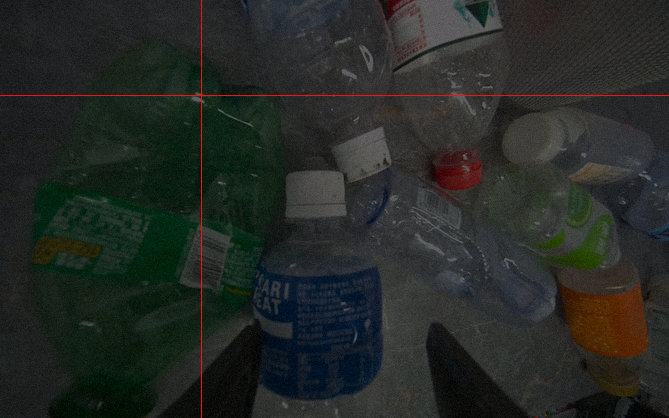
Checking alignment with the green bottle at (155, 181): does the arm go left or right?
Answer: left
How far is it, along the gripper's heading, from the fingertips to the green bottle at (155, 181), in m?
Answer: 0.034 m
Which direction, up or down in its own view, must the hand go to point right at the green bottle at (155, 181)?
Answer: up
